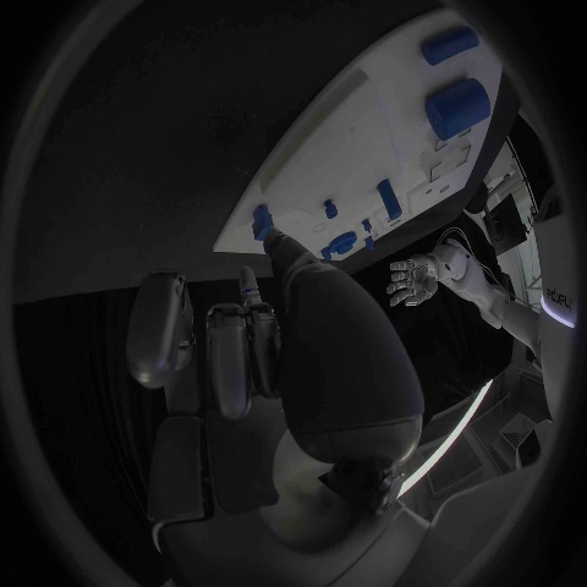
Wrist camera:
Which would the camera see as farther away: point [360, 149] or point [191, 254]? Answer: point [191, 254]
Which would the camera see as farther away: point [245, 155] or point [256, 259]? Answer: point [256, 259]
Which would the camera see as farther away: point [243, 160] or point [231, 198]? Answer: point [231, 198]
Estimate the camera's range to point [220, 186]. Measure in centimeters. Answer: 13.7
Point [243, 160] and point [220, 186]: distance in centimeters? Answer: 3.1
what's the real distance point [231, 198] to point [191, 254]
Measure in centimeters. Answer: 10.3
